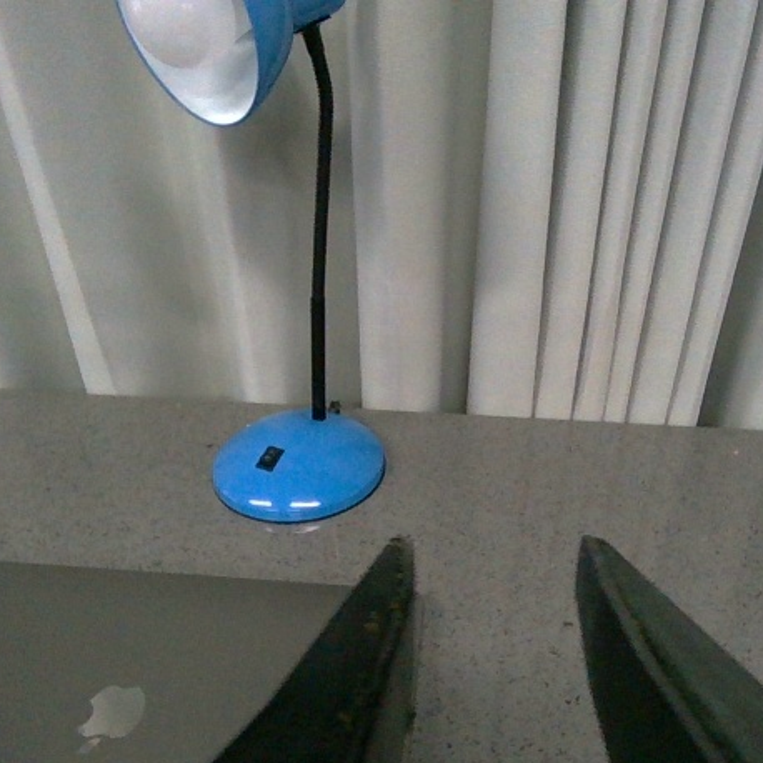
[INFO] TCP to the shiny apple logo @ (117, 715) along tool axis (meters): 0.143
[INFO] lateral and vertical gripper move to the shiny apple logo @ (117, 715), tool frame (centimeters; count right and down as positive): -17.3, 24.6
